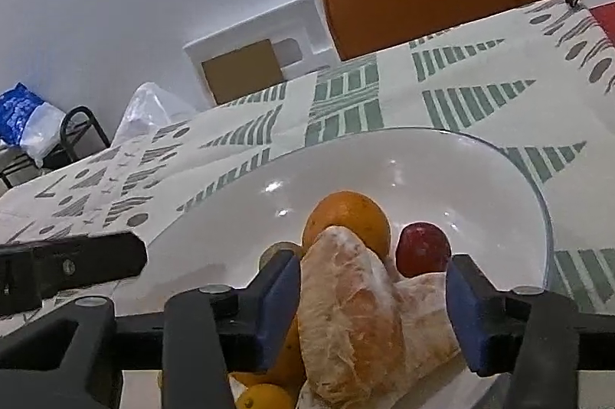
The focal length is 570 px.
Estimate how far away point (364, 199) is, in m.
0.25
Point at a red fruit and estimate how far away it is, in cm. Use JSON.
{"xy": [423, 249], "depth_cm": 23.0}
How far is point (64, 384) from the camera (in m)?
0.06
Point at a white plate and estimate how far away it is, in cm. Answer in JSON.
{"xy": [458, 183], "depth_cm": 25.1}
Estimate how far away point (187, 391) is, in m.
0.06
